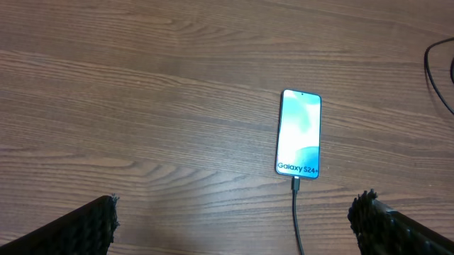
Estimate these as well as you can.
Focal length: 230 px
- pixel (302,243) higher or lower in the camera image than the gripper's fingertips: Lower
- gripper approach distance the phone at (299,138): 0.288m
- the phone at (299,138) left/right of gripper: Right
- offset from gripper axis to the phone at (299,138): 0.127m to the right, 0.124m down
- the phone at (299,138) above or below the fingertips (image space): Above
